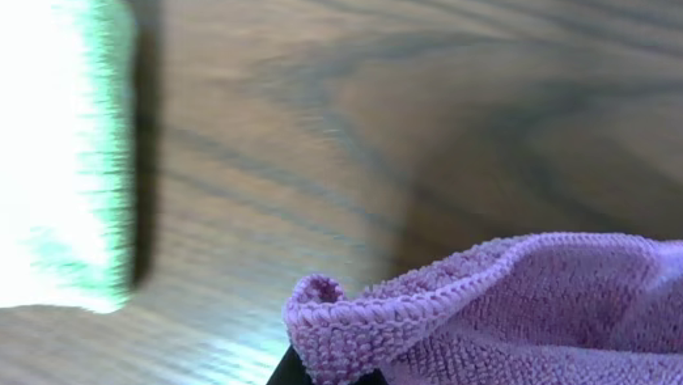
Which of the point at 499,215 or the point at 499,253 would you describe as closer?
the point at 499,253

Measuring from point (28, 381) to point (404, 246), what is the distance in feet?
0.599

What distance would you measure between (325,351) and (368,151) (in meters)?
0.116

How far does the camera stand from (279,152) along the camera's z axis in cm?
18.2

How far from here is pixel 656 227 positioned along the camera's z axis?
0.158 meters

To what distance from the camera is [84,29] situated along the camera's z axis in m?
0.160

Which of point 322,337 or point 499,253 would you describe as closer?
point 322,337

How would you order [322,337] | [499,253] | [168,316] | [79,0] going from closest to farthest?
[322,337] < [499,253] < [79,0] < [168,316]

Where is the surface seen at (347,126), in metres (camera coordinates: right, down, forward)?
(0.002, -0.028, 0.179)

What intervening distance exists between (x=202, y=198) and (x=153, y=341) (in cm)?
6.6

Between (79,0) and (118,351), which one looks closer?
(79,0)

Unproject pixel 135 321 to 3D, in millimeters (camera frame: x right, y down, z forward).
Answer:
(-91, 57, 183)

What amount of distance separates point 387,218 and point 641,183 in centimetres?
9.5

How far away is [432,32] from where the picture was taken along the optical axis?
0.178 m

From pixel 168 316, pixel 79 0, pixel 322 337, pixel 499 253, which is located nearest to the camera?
pixel 322 337

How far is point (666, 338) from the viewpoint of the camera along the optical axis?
0.481ft

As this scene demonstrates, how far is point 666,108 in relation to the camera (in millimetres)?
162

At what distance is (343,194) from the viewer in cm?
17.6

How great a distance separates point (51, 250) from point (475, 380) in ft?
0.537

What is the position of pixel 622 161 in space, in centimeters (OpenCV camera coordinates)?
(10.5, -1.1, 16.2)

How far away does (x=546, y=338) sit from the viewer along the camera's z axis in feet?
0.475

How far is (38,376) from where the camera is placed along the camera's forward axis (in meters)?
0.187
